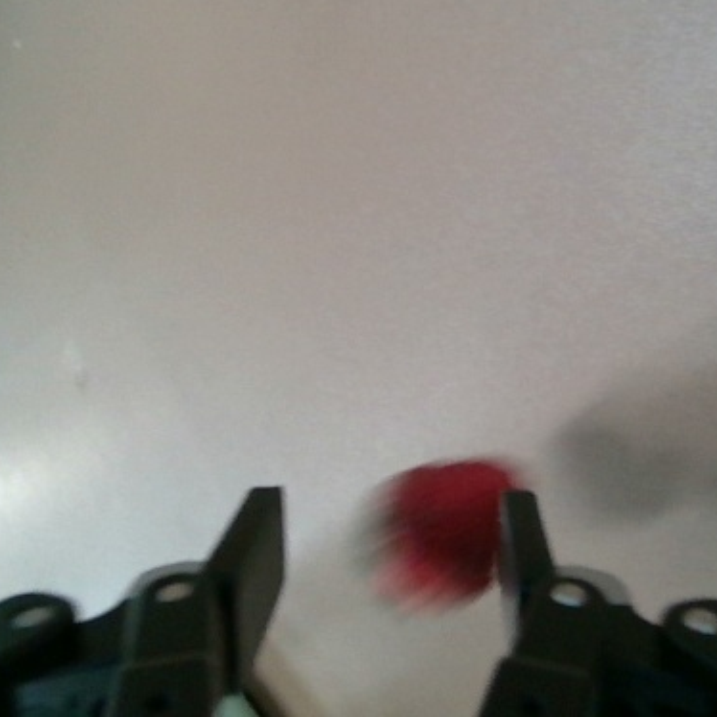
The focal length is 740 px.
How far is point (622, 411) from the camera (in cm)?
19.4
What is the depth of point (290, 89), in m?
0.257
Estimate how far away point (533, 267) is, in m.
0.204
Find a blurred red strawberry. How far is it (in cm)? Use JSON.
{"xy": [439, 533], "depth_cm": 15.6}
